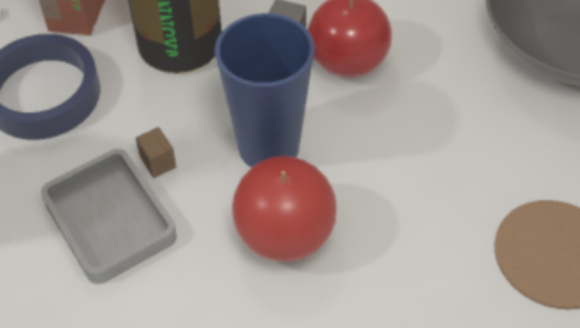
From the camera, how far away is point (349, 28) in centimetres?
72.5

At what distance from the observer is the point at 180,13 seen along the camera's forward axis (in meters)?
0.72

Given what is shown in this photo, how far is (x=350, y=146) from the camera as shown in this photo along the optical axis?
2.404 feet

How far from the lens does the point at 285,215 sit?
0.62 metres

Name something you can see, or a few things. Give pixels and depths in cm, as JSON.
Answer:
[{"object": "tray", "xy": [108, 216], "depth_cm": 69.3}]

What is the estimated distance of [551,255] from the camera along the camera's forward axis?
2.201 feet

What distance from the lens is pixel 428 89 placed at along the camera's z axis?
0.77 meters

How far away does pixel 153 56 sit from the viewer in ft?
2.50
